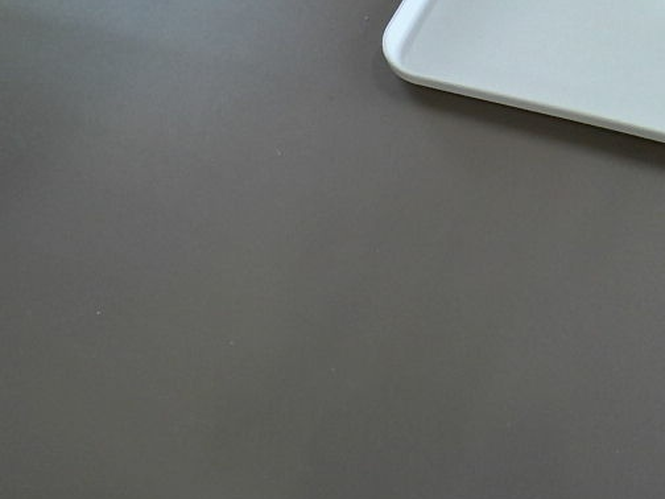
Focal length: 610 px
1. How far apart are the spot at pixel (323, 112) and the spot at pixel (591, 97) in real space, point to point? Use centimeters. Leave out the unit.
15.8
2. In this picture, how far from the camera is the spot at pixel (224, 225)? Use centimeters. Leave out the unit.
36.0
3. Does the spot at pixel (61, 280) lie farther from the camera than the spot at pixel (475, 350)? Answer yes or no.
yes
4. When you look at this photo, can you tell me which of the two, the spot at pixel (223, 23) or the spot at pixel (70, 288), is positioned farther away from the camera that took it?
spot at pixel (223, 23)
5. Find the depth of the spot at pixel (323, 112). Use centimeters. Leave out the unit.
38.5
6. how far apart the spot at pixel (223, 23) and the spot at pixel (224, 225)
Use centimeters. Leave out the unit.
17.3
